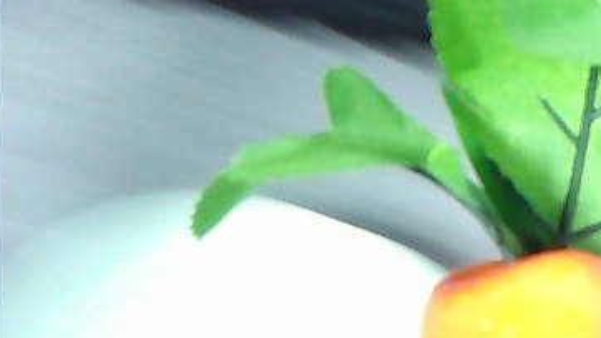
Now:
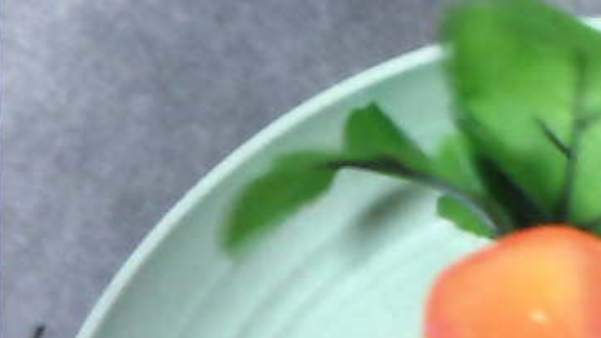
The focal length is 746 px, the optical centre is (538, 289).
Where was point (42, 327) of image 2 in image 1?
out of view
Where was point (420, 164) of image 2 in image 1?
moved
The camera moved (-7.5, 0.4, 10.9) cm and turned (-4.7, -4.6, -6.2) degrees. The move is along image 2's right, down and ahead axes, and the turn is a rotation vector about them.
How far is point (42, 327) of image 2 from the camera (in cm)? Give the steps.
Match in image 1: out of view, so can't triangulate
Depth by eye ≈ 18.0 cm
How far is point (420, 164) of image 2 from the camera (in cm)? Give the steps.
Match in image 1: it moved, so can't triangulate
Depth by eye ≈ 14.2 cm
